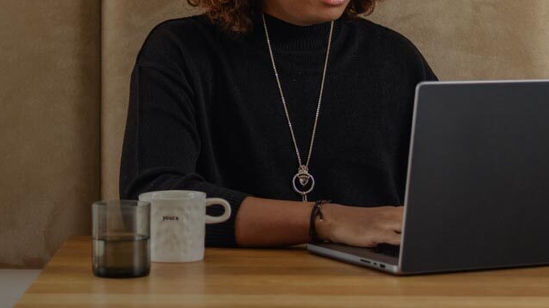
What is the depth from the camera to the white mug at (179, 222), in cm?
134.6
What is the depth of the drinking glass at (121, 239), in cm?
124.2
